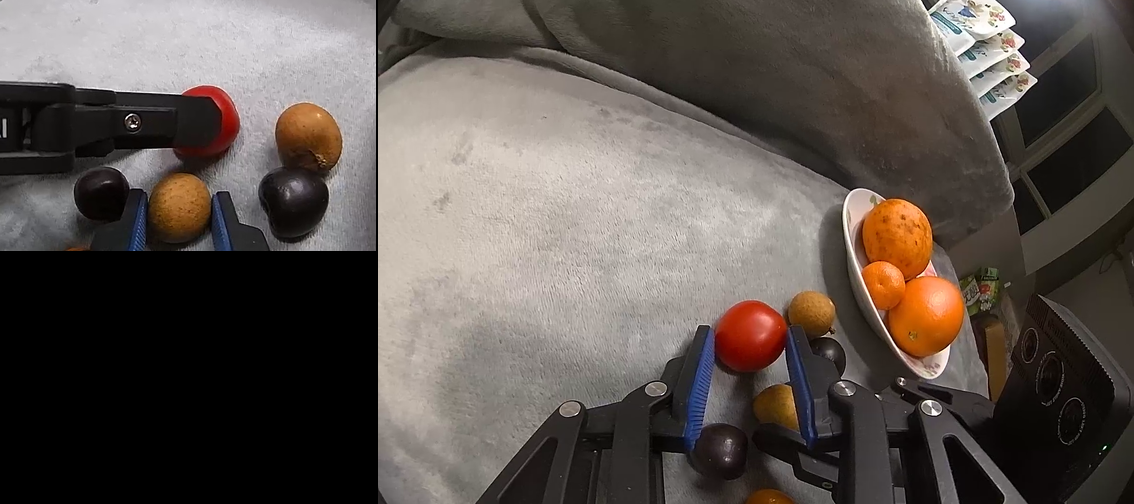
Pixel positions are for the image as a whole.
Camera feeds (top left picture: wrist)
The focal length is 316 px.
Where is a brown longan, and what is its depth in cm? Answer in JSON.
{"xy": [179, 206], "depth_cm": 11.0}
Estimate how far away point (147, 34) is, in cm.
20.6
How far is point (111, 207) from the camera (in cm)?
12.6
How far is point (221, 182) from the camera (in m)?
0.132
